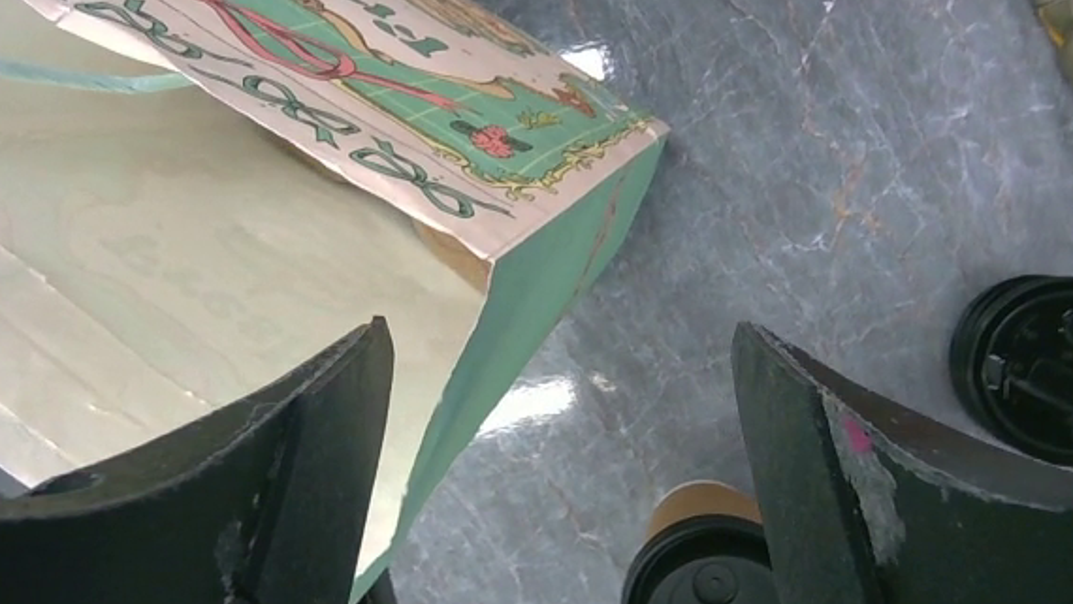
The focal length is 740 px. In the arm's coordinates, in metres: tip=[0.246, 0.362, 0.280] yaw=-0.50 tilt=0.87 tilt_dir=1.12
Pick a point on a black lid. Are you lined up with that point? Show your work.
Black lid: pixel (1060, 362)
Where the gripper would land if lowered straight down: (597, 280)
Error right in the picture ≈ 0.227 m
Error up in the picture ≈ -0.039 m
Picture right, in the arm's axes = (cos(yaw), sin(yaw)) = (cos(-0.50), sin(-0.50)) = (0.878, -0.479)
Picture up, in the arm's axes = (-sin(yaw), cos(yaw)) = (0.479, 0.878)
Move = error right × picture right + error up × picture up = 0.227 × (0.878, -0.479) + (-0.039) × (0.479, 0.878) = (0.181, -0.143) m
New position = tip + move = (0.246, 0.362) + (0.181, -0.143) = (0.427, 0.219) m
Length of the move = √(0.181² + (-0.143)²) = 0.231 m
Lined up (within 0.02 m)? 0.231 ≥ 0.02, so no
